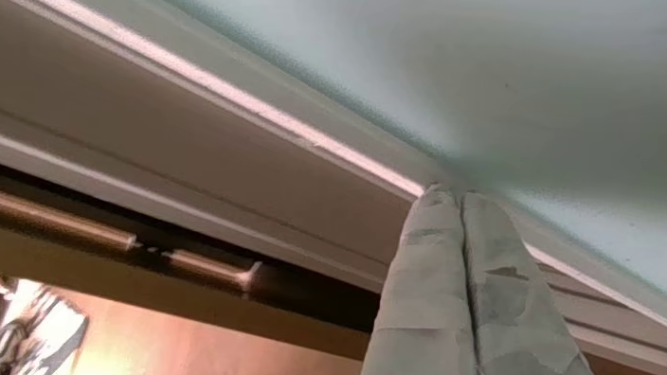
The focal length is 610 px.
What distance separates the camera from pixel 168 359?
1859 mm

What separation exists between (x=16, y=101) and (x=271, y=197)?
24.8cm

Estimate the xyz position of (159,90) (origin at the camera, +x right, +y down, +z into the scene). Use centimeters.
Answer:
(-15.6, -8.7, 59.0)

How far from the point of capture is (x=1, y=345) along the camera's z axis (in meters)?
3.195

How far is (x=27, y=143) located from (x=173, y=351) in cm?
144.2

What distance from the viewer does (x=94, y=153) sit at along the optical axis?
1.858 ft

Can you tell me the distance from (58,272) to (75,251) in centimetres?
2.7

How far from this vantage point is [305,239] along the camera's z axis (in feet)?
2.291

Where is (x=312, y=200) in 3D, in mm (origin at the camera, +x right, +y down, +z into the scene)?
(-21, 16, 697)

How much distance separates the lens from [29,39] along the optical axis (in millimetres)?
532

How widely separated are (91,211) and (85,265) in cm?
8.6

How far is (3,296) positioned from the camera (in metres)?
3.477

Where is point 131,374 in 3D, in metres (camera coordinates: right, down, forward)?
(-0.650, 0.611, 2.012)

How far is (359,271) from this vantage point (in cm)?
74.5

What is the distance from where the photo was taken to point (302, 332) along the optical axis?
83.6cm

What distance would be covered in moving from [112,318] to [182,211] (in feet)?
6.117

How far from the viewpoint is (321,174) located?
697mm
